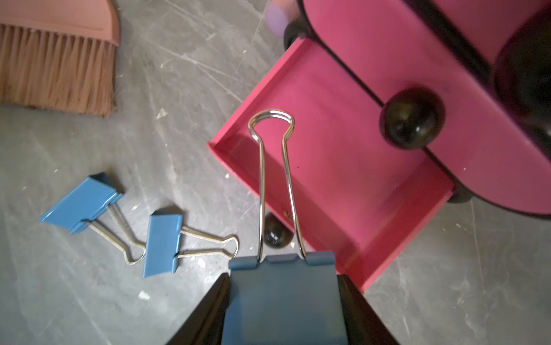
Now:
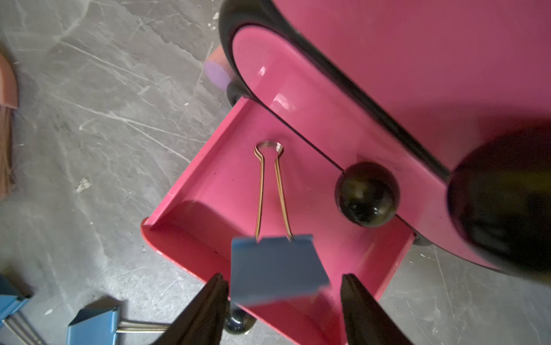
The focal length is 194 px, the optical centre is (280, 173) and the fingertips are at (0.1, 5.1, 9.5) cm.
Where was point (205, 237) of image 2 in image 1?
[252, 170]
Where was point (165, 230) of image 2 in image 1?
[223, 153]
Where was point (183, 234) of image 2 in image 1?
[234, 163]
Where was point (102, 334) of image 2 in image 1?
[171, 230]
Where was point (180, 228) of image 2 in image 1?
[233, 157]
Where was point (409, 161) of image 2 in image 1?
[462, 77]
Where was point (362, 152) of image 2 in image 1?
[411, 77]
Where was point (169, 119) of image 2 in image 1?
[230, 64]
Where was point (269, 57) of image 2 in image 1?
out of view
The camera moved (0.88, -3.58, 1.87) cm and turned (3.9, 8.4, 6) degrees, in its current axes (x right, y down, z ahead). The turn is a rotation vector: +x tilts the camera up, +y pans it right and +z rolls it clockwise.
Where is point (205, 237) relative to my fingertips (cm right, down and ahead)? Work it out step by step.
In image 1: (252, 170)
Lens distortion: small, but non-square pixels can throw off triangulation
Estimated depth ≈ 16.0 cm
Right of the camera ≈ -6.3 cm
Down from the camera ≈ 4.9 cm
From the fingertips = (right, down, depth) - fingertips = (-6.3, 4.9, 16.0) - (0.1, 5.1, 9.5) = (-6.4, -0.2, 6.5) cm
Between the fingers? no
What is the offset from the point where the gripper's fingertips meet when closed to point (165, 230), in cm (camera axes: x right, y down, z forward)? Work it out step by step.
In image 1: (223, 153)
Lens distortion: small, but non-square pixels can throw off triangulation
Estimated depth ≈ 13.7 cm
Right of the camera ≈ -8.2 cm
Down from the camera ≈ 3.8 cm
From the fingertips = (right, down, depth) - fingertips = (-8.2, 3.8, 13.7) - (0.1, 5.1, 9.5) = (-8.3, -1.3, 4.2) cm
Between the fingers? no
